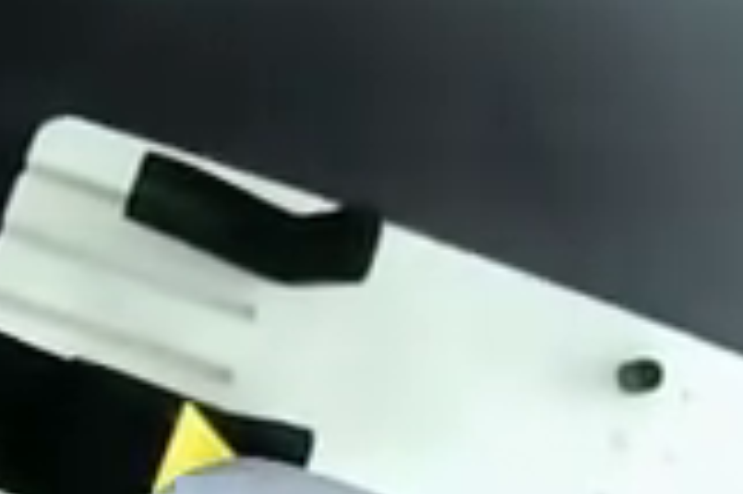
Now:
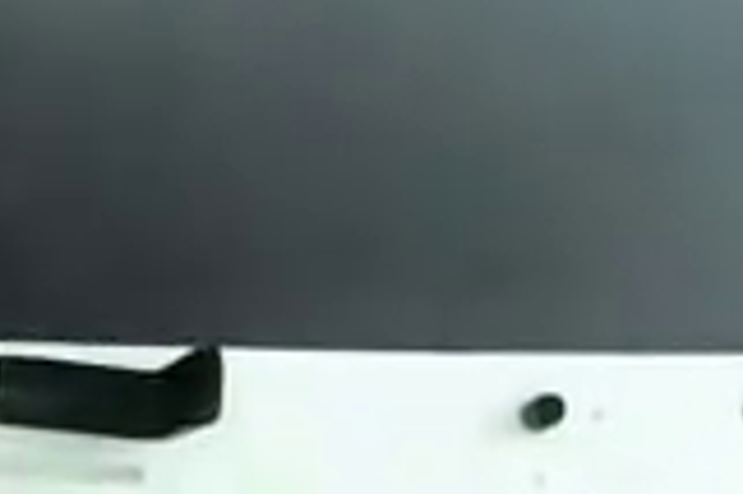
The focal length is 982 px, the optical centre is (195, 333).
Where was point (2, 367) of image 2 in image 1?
[152, 164]
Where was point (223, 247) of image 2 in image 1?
[385, 118]
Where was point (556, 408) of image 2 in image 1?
[653, 376]
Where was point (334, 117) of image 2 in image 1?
[520, 32]
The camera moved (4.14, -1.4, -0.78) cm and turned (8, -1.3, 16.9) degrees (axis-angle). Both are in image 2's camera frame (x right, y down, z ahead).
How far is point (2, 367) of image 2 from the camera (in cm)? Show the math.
In image 1: (152, 164)
Lens distortion: small
With the camera's turn undone = (152, 164) rotated by (-8, 1.3, -16.9) degrees = (148, 317)
Shift in x = 148 - 2 = 146 px
Pixels from centre = 148 - 195 = -47 px
Depth = (focal length * move right - pixels from centre * move ahead) / shift = (982 * 4.14 - (-47) * (-0.78)) / 146 = (4065.48 - 36.66) / 146 = 4028.82 / 146 = 27.6 cm
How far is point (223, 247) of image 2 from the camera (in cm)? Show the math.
In image 1: (385, 118)
Lens distortion: small
With the camera's turn undone = (385, 118) rotated by (-8, 1.3, -16.9) degrees = (353, 208)
Shift in x = 353 - 223 = 130 px
Pixels from centre = 353 - 195 = 158 px
Depth = (focal length * move right - pixels from centre * move ahead) / shift = (982 * 4.14 - 158 * (-0.78)) / 130 = (4065.48 - (-123.24)) / 130 = 4188.72 / 130 = 32.2 cm
